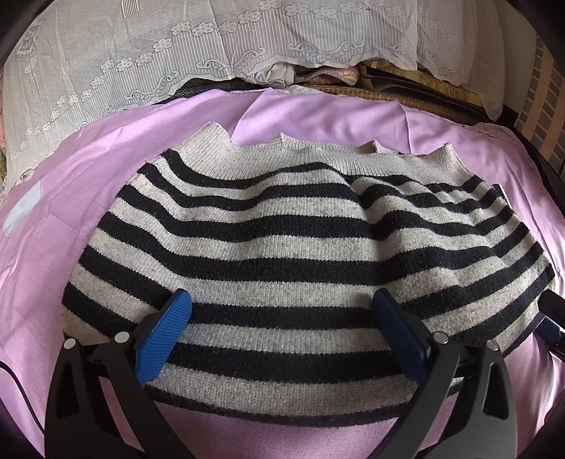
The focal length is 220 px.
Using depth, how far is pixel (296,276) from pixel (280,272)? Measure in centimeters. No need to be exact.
1 cm
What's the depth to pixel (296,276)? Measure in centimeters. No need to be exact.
11 cm
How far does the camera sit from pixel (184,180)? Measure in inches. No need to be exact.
7 in
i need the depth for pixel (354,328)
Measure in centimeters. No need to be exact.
10 cm
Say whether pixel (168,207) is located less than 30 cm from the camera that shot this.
yes
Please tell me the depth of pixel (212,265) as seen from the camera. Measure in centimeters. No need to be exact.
12 cm
